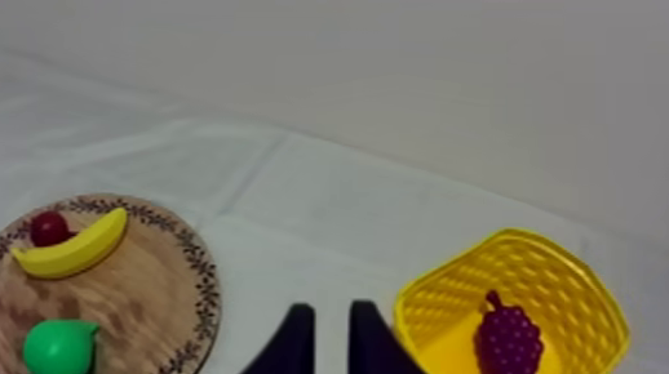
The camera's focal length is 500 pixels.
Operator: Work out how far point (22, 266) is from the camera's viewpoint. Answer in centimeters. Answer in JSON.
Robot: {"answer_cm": 47.7}
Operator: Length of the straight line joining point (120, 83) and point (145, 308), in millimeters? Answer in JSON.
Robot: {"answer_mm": 436}
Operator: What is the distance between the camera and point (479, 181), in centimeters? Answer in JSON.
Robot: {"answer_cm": 66.5}
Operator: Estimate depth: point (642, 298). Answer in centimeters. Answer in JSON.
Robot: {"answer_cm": 55.3}
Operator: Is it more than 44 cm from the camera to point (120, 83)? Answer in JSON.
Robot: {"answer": true}
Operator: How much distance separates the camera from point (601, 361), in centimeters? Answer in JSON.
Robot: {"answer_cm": 40.7}
